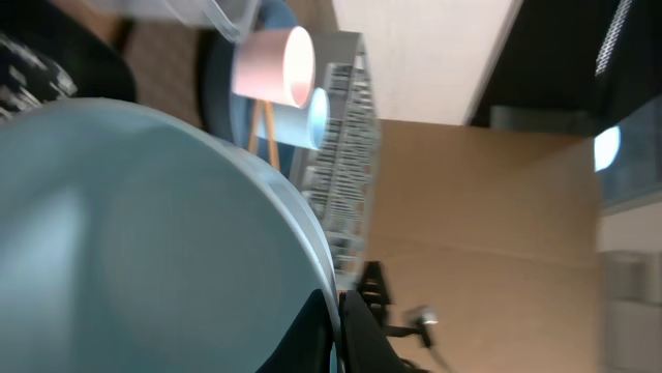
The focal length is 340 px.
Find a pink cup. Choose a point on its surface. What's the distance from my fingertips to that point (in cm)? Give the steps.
Where the fingertips would meet: pixel (330, 306), depth ≈ 9.5 cm
Pink cup: pixel (274, 58), depth ≈ 30.0 cm
Ahead = object depth - fingertip depth = 30.0 - 9.5 = 20.5 cm
Right of the fingertips ≈ -5.2 cm
Down from the fingertips ≈ -14.9 cm
Straight-line distance = sqrt(ahead^2 + right^2 + down^2) = sqrt(20.5^2 + (-5.2)^2 + (-14.9)^2) = 25.9 cm
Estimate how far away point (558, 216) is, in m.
1.00
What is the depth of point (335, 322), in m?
0.07
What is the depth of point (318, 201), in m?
0.50
